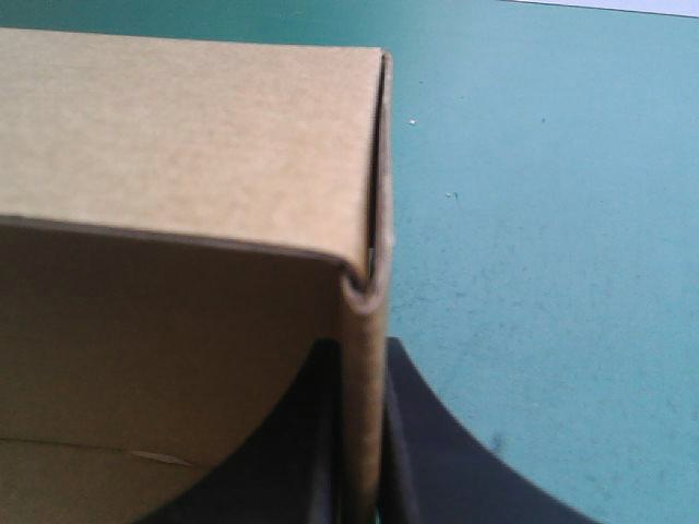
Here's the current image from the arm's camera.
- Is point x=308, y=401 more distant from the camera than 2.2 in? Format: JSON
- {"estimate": true}
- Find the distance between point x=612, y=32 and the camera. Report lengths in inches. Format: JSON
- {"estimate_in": 16.3}
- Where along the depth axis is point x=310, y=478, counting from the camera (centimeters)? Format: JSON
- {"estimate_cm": 6.8}
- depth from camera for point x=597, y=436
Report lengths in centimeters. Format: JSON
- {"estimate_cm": 24.1}
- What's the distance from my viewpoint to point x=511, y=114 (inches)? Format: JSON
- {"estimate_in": 14.2}
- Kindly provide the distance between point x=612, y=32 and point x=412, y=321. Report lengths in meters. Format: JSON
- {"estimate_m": 0.295}
